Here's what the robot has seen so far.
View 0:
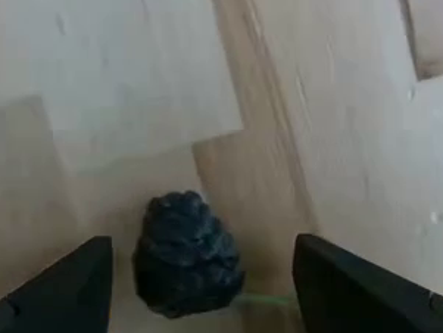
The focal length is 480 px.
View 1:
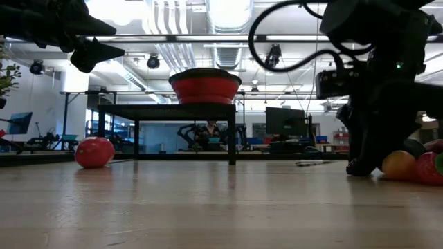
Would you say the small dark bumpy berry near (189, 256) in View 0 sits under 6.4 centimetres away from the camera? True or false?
False
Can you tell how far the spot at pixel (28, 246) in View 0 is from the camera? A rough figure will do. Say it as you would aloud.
Eleven centimetres
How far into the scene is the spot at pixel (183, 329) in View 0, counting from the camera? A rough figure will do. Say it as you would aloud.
Eleven centimetres
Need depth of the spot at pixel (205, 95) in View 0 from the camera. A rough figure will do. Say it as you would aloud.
Eleven centimetres
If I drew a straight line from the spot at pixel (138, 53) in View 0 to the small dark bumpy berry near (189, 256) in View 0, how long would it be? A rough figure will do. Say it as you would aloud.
Five centimetres
